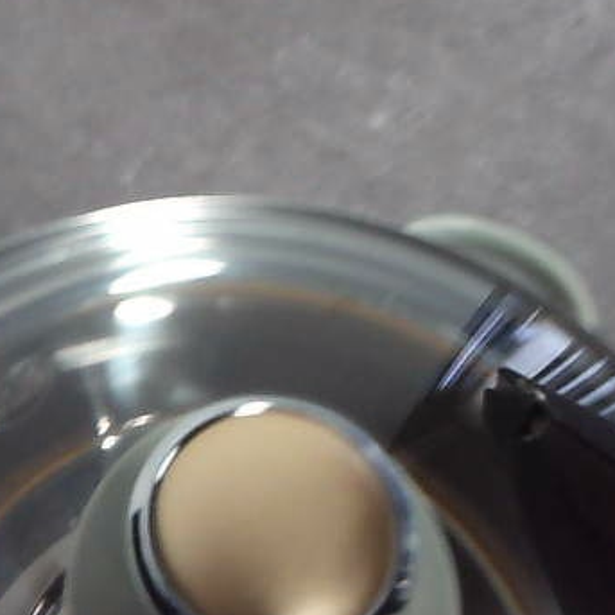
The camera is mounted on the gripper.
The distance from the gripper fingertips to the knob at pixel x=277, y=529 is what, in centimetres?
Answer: 2.3 cm
